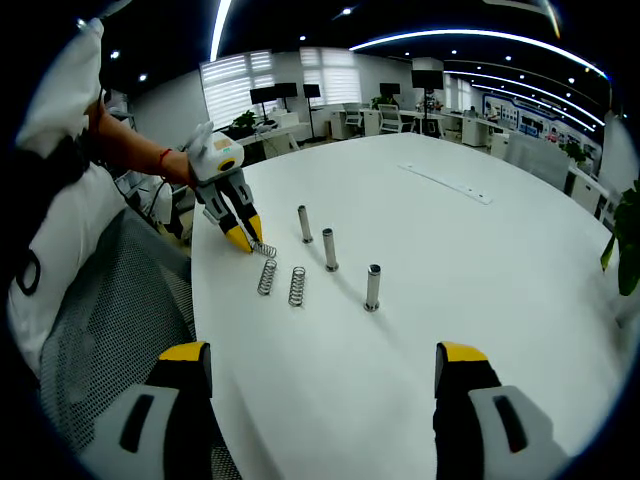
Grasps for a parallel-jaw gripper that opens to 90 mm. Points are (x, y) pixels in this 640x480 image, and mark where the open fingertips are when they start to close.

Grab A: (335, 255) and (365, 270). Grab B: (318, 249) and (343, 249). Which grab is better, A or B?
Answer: B

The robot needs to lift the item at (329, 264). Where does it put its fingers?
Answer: [[321, 259], [337, 244]]

